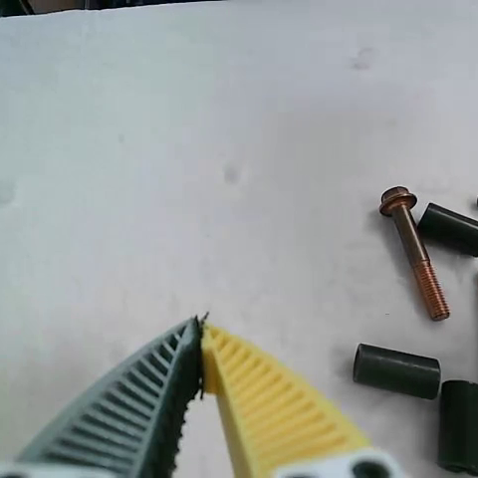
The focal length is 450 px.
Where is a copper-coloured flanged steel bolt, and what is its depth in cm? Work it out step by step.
Position in the image: (396, 201)
Endpoints: (390, 189), (449, 313)
Size in pixels = sqrt((449 - 390)^2 + (313 - 189)^2) = 137 px
True size ≈ 7.3 cm
Distance = focal length * true size / size in pixels = 450 * 7.3 / 137 = 24.0 cm
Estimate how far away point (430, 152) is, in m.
0.28
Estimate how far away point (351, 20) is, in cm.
36.1
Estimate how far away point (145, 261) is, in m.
0.25
